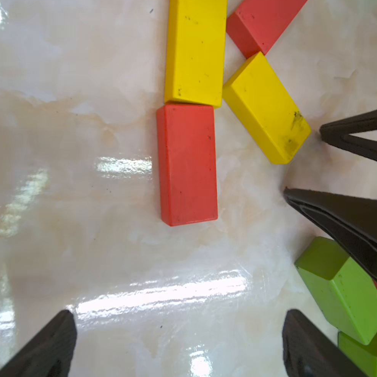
Fingertips to the red oblong stem block at pixel (187, 164): how far, in millimeters? Answer: 70
How far apart sideways are the gripper tips and the slanted red oblong block at pixel (270, 1), and in what direction, in millimeters? Answer: right by 53
How big a vertical shift, in the gripper frame, aims the gripper at the slanted red oblong block at pixel (270, 1), in millimeters? Answer: up by 106
Quick check: fingertips to the slanted red oblong block at pixel (270, 1), along the approach axis, how far, in millimeters? Answer: 119
